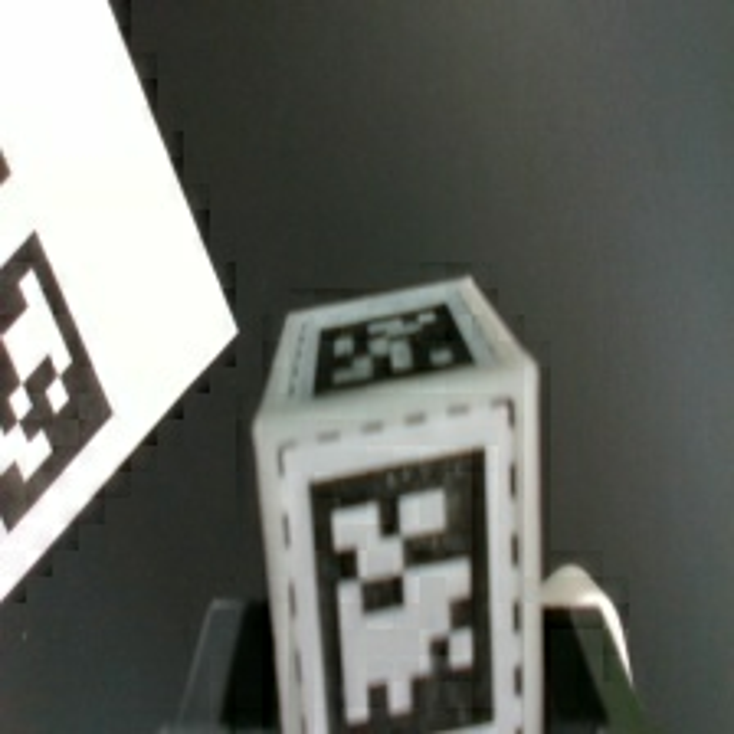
What distance separates the spot at pixel (x=70, y=676) from the camera?
Around 21.3 cm.
What distance separates the spot at pixel (x=99, y=312) from the camera?
Around 20.4 cm.
Using depth, how far is the spot at pixel (x=221, y=322) from the spot at pixel (x=234, y=303)?
Around 0.7 cm.
Tell me the distance from the viewpoint to the spot at pixel (x=221, y=322).
Around 21.1 cm.
Say the depth of the spot at pixel (x=706, y=509).
Around 25.0 cm.
How far is the spot at pixel (x=129, y=480) from where the picture was taken?
Around 21.1 cm.
